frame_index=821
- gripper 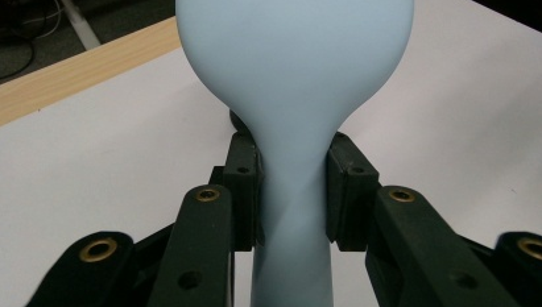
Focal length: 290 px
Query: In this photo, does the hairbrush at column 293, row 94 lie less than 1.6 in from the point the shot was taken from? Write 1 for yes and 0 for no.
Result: 0
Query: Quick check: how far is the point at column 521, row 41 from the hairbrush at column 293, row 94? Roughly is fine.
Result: 19 in
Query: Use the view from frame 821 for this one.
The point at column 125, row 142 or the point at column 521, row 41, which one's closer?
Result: The point at column 125, row 142
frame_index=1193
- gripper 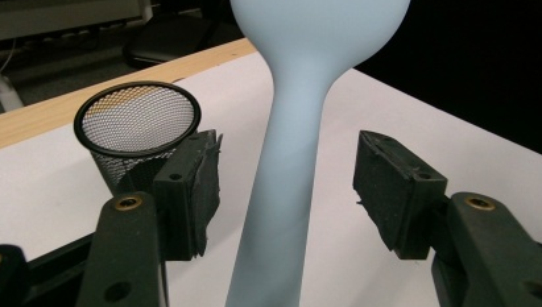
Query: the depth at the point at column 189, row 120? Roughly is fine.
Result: 10 in
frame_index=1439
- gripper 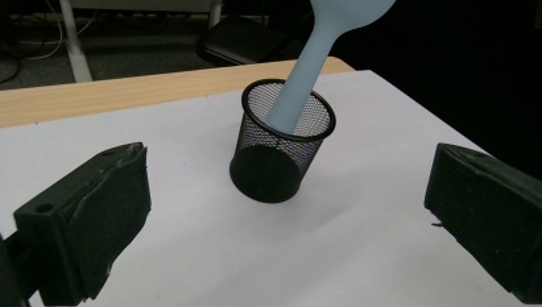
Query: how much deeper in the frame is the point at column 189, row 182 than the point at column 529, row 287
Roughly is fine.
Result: 9 in
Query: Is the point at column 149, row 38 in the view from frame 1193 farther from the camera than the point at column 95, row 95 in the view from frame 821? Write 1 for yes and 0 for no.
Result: 1
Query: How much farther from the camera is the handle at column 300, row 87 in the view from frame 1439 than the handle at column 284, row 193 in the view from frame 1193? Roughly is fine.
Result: 6 in
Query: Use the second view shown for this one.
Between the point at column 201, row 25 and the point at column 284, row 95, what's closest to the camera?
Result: The point at column 284, row 95
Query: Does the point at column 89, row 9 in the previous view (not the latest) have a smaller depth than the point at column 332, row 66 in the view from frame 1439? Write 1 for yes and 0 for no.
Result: 0
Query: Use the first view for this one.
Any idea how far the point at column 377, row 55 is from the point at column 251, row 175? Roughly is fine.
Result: 2 in
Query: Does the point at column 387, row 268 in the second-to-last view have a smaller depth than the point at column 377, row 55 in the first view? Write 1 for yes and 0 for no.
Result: 0
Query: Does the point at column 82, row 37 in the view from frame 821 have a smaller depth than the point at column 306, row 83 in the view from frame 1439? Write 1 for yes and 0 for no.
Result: 0
